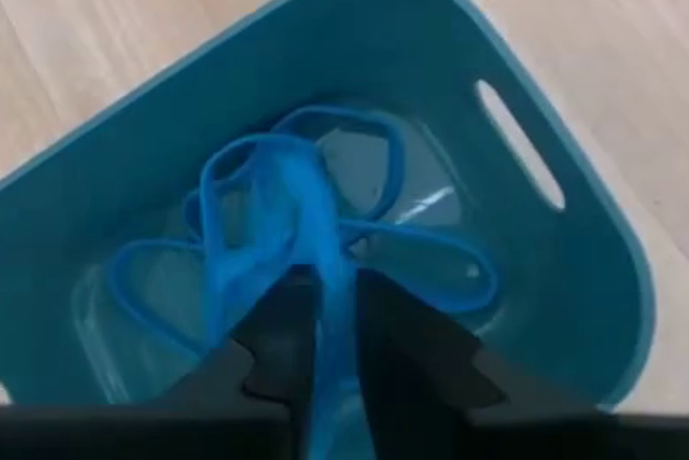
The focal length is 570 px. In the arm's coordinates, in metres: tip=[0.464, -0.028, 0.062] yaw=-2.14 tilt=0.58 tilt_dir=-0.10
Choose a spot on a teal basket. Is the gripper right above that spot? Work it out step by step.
Teal basket: at (371, 39)
Where the gripper would land: (381, 282)
Error right in the image ≈ 0.004 m
Error up in the image ≈ 0.060 m
Image right, in the arm's axes = (cos(yaw), sin(yaw)) = (cos(-2.14), sin(-2.14)) = (-0.539, -0.842)
Image up, in the arm's axes = (-sin(yaw), cos(yaw)) = (0.842, -0.539)
Move = error right × image right + error up × image up = 0.004 × (-0.539, -0.842) + 0.060 × (0.842, -0.539) = (0.048, -0.036) m
Target = tip + move = (0.464, -0.028) + (0.048, -0.036) = (0.512, -0.064) m
Length of the move = √(0.048² + (-0.036)²) = 0.060 m
Lined up (within 0.02 m)? 0.060 ≥ 0.02, so no
